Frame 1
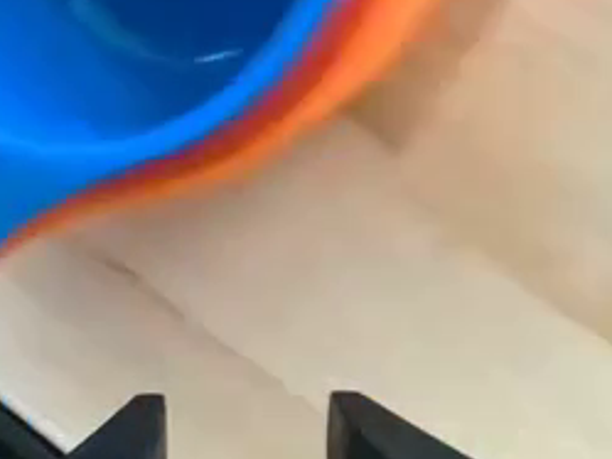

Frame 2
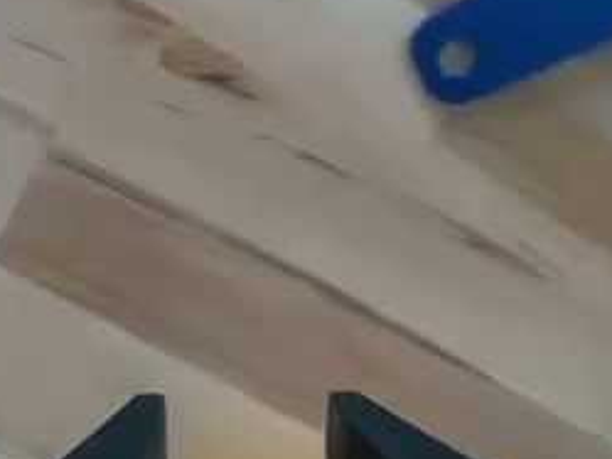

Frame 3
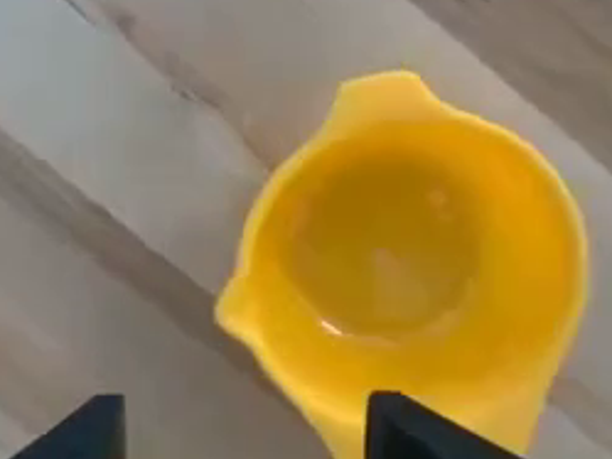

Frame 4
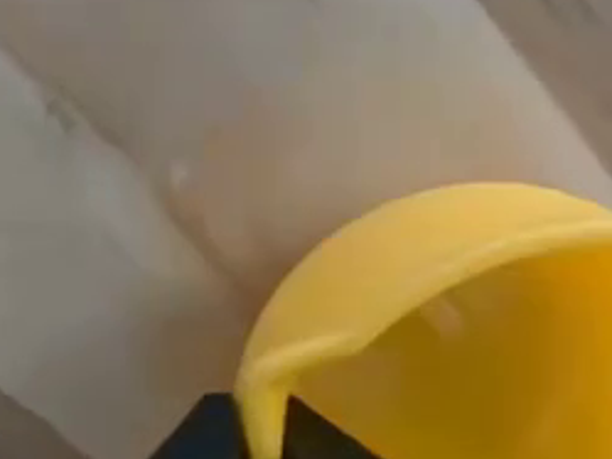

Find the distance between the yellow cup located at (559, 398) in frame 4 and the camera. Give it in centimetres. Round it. 13
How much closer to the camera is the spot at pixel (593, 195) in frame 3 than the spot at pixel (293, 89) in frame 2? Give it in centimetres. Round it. 4
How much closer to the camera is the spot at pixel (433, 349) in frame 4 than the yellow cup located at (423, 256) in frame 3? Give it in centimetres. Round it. 7
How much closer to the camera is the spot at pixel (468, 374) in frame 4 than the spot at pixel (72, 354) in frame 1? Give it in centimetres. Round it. 4
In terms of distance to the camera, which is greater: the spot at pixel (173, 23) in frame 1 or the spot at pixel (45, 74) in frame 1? spot at pixel (173, 23) in frame 1
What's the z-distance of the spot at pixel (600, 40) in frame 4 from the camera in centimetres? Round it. 12
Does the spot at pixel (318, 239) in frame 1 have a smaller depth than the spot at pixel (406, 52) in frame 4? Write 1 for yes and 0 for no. 0
